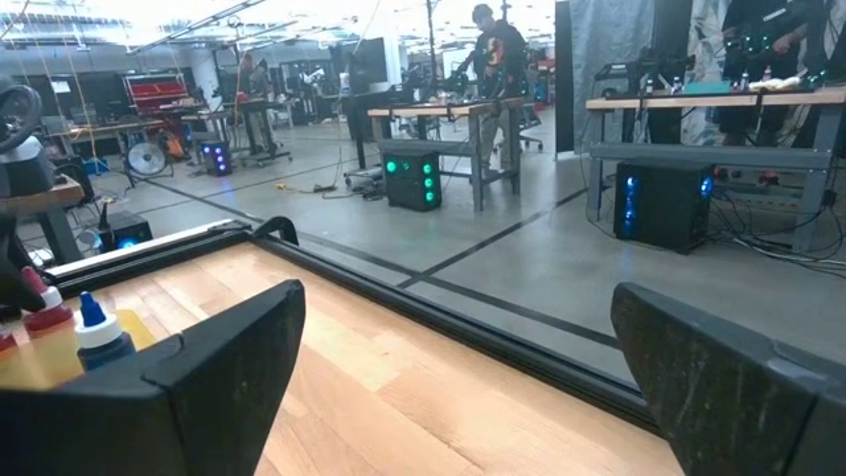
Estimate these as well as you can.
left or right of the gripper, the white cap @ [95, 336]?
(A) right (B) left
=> (B) left
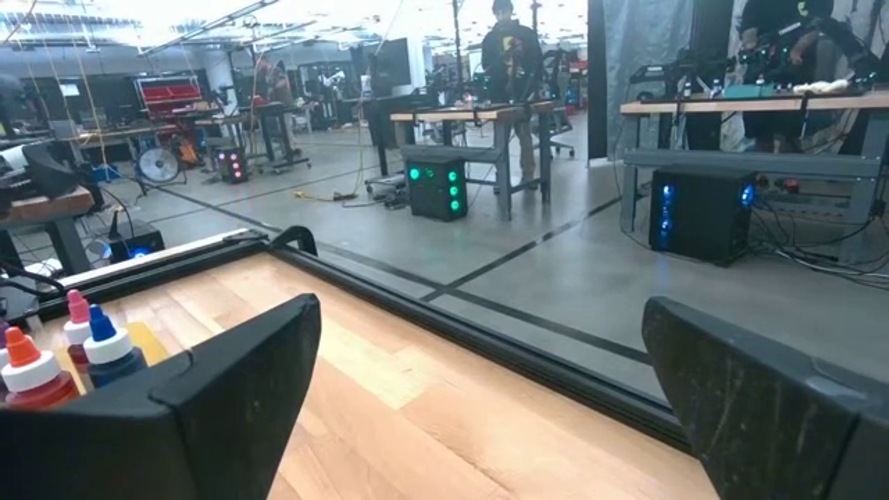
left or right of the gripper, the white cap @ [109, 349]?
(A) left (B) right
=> (A) left
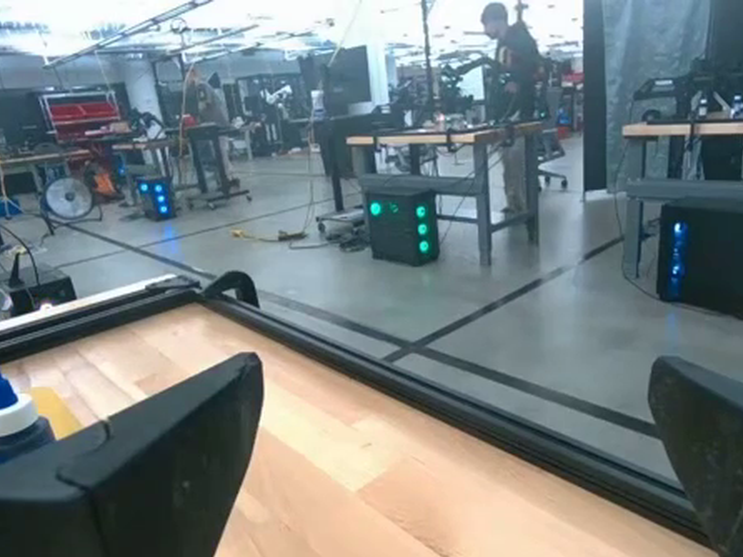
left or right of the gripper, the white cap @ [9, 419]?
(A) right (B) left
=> (B) left
